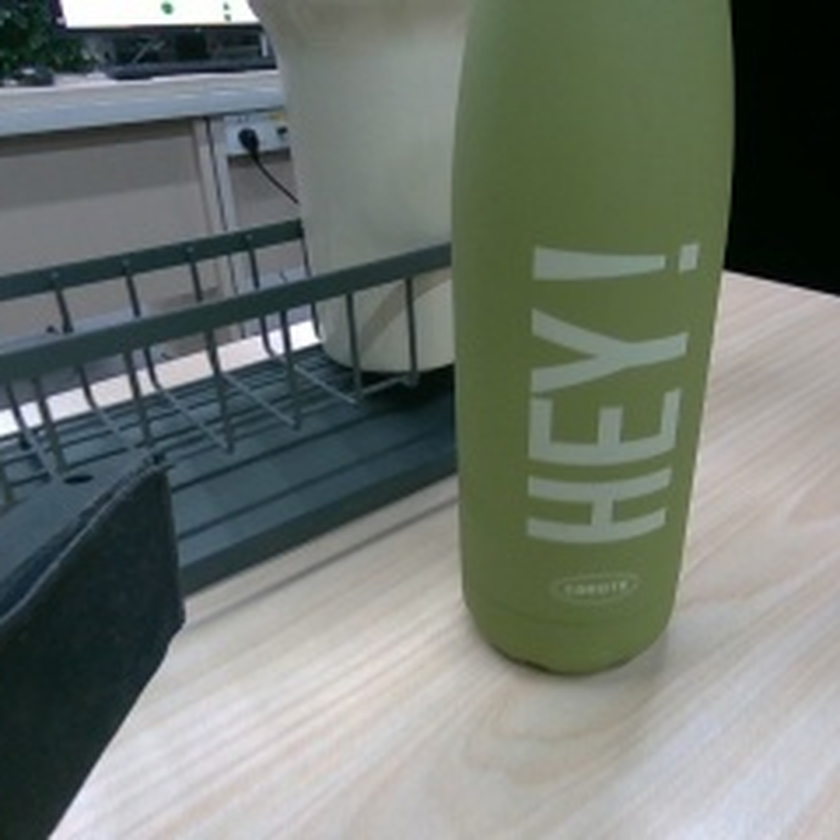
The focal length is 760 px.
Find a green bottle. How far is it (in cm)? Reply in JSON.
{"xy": [596, 78], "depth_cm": 15.6}
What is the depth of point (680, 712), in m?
0.222
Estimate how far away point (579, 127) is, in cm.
16.0
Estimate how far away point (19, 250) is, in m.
1.410
